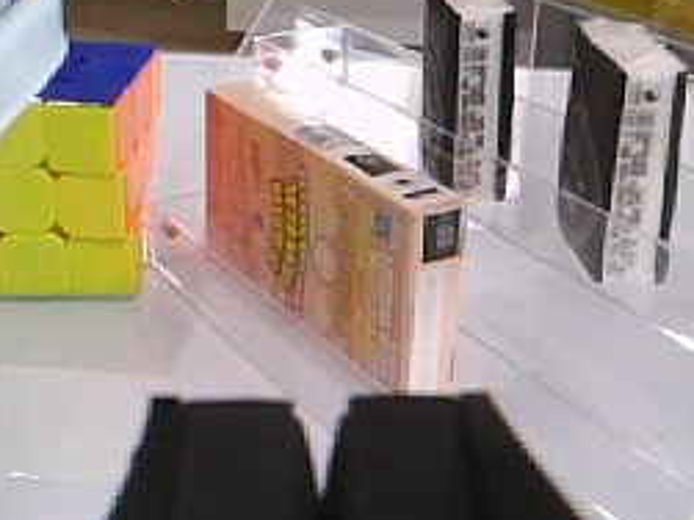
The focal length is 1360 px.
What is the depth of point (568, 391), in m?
0.522
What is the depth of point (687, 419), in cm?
51.0
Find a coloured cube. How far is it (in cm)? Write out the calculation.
Pixel: (67, 172)
Edge pixels: (69, 293), (75, 42)
Size in the image = √((75 - 69)² + (293 - 42)²) = 251 px
Physical size ≈ 11.2 cm
Distance from the camera = focal length · physical size / size in the image = 1360 · 11.2 / 251 = 60.7 cm
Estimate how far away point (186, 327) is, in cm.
56.4
